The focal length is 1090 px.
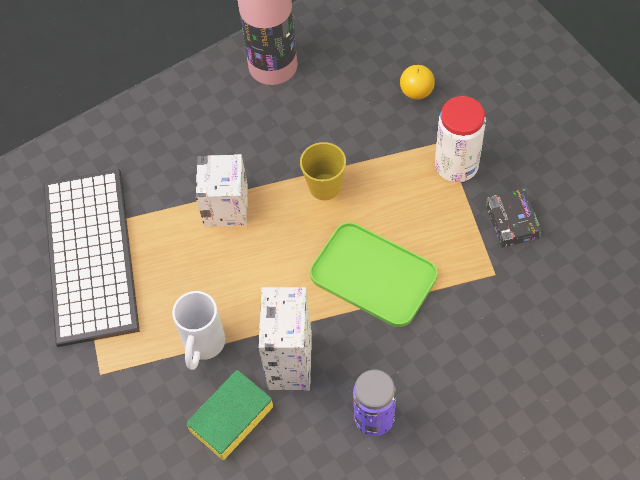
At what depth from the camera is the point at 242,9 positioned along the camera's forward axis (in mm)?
1774

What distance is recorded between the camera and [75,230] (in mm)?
1782

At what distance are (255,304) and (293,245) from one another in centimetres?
12.0

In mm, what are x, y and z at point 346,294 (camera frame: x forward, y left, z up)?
(1718, -42, -86)

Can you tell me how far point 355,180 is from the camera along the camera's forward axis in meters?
1.82

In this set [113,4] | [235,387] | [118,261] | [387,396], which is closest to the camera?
[387,396]

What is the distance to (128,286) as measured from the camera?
1729 millimetres

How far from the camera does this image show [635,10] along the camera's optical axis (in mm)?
3013

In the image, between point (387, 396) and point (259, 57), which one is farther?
point (259, 57)

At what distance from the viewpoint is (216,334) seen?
163.0cm

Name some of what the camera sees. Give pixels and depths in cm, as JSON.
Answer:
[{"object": "box", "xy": [285, 338], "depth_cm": 151.0}, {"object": "jar", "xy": [374, 402], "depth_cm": 150.3}]

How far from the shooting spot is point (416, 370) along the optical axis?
5.440ft

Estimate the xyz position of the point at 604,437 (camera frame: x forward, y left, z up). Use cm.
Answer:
(159.6, -41.8, -29.0)

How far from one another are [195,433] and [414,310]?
0.39m

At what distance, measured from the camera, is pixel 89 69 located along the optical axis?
299.5 cm

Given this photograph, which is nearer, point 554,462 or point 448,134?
point 554,462

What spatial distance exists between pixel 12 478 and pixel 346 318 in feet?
1.82

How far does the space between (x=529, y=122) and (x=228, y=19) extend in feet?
4.62
